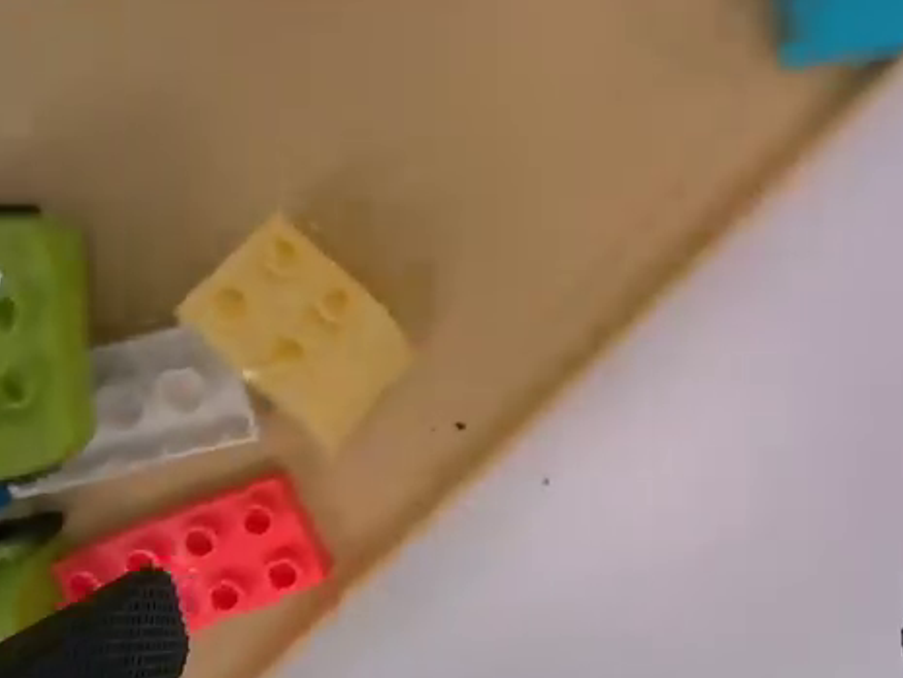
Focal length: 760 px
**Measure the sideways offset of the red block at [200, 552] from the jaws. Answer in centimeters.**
left 9.2 cm

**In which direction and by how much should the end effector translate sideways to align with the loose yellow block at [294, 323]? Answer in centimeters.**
left 5.9 cm

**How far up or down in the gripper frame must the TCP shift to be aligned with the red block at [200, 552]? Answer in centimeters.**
down 6.8 cm

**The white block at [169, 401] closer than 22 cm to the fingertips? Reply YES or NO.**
YES

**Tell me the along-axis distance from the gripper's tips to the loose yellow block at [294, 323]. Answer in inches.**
around 3.6 in

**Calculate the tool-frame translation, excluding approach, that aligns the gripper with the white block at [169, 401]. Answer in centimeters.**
left 9.7 cm, down 2.9 cm

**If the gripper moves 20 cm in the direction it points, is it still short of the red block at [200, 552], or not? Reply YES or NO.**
NO

